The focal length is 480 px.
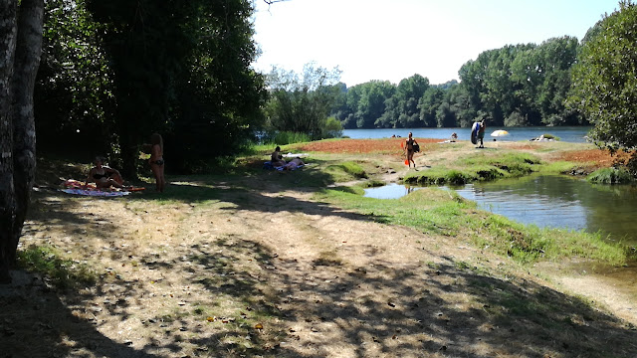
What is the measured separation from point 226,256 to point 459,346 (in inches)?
187

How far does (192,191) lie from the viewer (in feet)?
54.2

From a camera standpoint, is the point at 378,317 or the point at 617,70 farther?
the point at 617,70

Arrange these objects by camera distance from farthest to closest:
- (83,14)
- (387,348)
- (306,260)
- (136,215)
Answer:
(83,14) > (136,215) > (306,260) > (387,348)

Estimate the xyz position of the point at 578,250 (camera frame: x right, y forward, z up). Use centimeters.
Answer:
(685, 1270, -187)

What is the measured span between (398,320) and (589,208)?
15.8 m

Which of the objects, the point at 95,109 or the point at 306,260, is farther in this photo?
the point at 95,109

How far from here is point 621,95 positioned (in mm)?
16719

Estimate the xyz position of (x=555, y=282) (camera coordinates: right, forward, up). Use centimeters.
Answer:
(495, 1006, -217)

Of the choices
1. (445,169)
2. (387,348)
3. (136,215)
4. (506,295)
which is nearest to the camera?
(387,348)

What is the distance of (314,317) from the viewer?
21.8 feet

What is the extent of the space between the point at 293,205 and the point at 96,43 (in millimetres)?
9148

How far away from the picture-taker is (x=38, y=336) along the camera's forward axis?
5.13 metres

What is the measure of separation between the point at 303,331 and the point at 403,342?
126cm

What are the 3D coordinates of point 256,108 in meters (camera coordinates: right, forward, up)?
(-3.62, 28.06, 4.08)

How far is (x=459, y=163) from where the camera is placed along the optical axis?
31297 millimetres

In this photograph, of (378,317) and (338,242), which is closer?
(378,317)

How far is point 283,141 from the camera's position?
2110 inches

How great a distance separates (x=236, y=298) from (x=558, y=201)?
17.9m

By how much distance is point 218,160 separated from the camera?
2720cm

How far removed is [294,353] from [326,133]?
60124mm

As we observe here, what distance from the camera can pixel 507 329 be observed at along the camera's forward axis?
6.48 metres

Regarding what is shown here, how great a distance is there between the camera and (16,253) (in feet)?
21.6
